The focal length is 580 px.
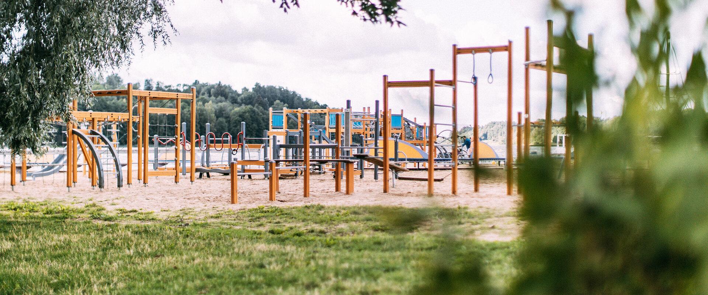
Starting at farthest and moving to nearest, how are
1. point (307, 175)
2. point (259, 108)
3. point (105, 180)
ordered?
point (259, 108)
point (105, 180)
point (307, 175)

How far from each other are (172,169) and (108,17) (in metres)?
9.97

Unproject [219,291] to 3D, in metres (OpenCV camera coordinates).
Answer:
(-0.98, 1.05, 4.23)

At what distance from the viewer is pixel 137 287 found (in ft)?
14.6

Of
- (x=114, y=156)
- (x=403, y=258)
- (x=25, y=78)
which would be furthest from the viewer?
(x=114, y=156)

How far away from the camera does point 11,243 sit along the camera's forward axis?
21.7ft

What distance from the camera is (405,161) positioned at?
1495cm

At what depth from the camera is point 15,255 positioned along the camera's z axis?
232 inches

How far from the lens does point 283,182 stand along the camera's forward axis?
16141 millimetres

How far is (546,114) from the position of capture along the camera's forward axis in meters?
0.55

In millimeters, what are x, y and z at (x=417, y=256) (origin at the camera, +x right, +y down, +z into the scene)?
(59, 100, 536)

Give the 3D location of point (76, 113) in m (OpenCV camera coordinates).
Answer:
(-6.73, -0.83, 14.07)

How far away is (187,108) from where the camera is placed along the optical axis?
70.9 metres

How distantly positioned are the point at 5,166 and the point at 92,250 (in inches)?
574

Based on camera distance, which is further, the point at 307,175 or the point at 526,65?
the point at 307,175

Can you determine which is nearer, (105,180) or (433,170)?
(433,170)

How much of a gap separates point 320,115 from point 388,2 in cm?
6448

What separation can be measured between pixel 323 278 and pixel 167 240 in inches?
112

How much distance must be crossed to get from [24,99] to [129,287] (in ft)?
15.1

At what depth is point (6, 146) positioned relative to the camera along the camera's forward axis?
8742 millimetres

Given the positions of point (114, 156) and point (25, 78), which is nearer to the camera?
point (25, 78)

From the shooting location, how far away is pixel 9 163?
59.4 feet

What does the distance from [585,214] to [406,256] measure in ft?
11.8
